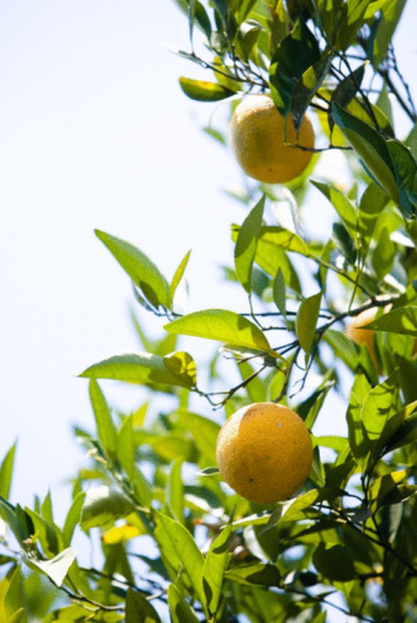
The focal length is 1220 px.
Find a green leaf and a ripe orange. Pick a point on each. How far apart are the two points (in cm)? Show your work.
Green leaf: at (135, 370), depth ≈ 94.4 cm
Ripe orange: at (265, 452), depth ≈ 86.1 cm
Difference across the image ≈ 11.1 cm
Depth difference = 94.4 − 86.1 = 8.3 cm
Total distance = √(difference across the image² + depth difference²) = √(11.1² + 8.3²) = 13.9 cm
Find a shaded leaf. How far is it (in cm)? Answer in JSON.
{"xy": [291, 65], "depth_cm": 90.0}
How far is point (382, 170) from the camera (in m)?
0.859
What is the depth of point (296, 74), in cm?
90.4
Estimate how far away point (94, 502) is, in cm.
104.5
